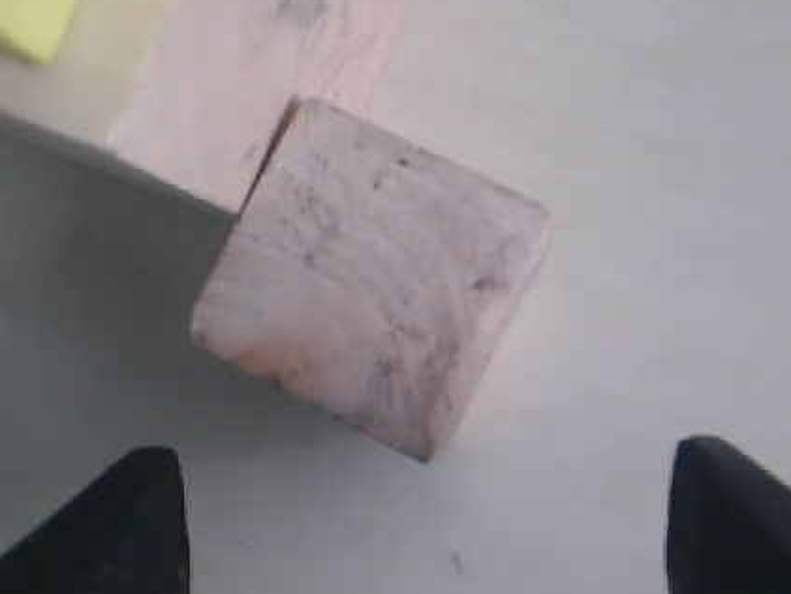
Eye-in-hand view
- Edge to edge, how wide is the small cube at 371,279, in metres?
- 0.040 metres.
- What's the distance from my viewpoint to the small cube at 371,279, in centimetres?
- 12.7 centimetres.
